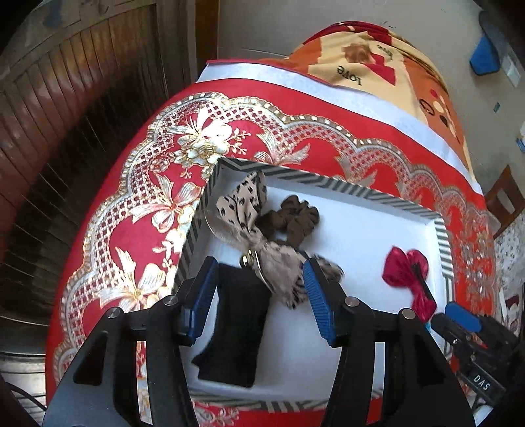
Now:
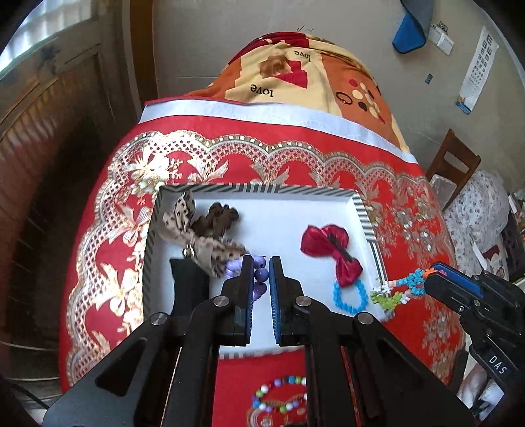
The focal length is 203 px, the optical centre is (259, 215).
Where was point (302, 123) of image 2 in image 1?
[393, 123]
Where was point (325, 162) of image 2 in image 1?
[412, 174]
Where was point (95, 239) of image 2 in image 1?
[114, 213]
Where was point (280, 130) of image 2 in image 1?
[370, 124]
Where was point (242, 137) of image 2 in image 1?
[327, 121]
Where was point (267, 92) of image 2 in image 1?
[355, 79]
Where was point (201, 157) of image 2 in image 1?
[275, 133]
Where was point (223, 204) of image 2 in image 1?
[302, 200]
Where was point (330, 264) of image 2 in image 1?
[408, 298]
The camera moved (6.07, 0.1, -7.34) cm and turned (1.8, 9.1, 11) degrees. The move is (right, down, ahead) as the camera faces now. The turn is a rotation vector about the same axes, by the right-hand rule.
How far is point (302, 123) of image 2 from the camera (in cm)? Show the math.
Same point in image 1: (393, 123)
Lens distortion: too large to triangulate
Depth ≈ 36.7 cm
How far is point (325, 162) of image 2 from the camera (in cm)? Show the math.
Same point in image 1: (412, 174)
Lens distortion: too large to triangulate
Depth ≈ 36.5 cm
